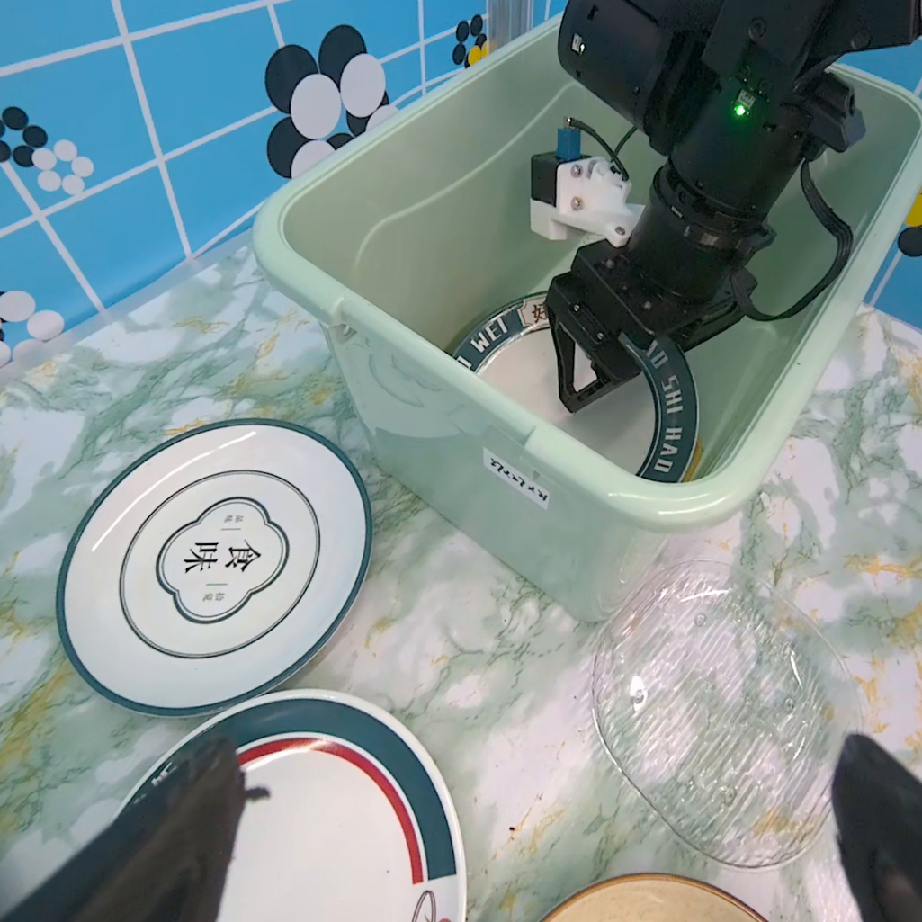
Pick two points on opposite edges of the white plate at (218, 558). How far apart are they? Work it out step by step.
Real span ≈ 17.4 cm
Edge pixels: (121, 473), (308, 659)
Apparent span = √((308 - 121)² + (659 - 473)²) = 264 px
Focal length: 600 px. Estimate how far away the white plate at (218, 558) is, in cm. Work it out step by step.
Distance = focal length · real span / apparent span = 600 · 17.4 / 264 = 39.5 cm
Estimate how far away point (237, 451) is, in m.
0.422
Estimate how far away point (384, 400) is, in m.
0.323
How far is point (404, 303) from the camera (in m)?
0.394
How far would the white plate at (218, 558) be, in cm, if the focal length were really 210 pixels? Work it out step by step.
Distance = focal length · real span / apparent span = 210 · 17.4 / 264 = 13.8 cm
